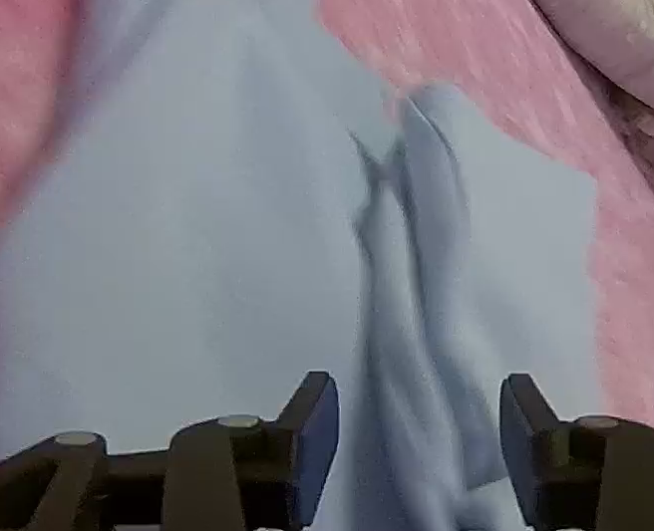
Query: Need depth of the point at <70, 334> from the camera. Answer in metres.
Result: 0.168 m
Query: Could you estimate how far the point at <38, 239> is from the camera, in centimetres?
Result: 17.1 cm
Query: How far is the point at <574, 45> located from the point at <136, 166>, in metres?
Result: 0.801 m
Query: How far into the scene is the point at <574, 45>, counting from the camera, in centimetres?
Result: 86.8 cm
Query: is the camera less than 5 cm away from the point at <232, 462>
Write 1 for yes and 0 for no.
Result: 0
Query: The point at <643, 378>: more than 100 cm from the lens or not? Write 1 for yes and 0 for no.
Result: 0
